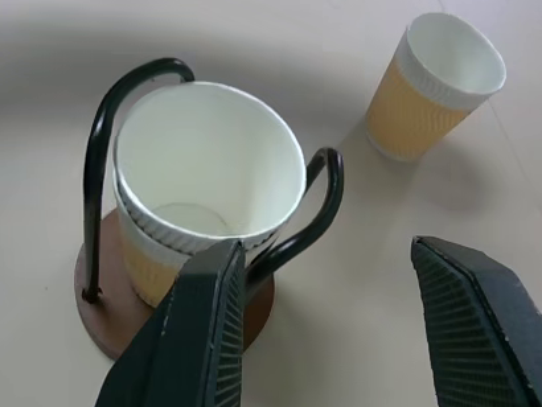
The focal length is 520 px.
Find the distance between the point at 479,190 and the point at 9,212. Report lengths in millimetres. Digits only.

327

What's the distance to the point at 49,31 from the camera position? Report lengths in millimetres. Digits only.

357

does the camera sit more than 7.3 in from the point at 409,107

yes

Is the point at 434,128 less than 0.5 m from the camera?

yes

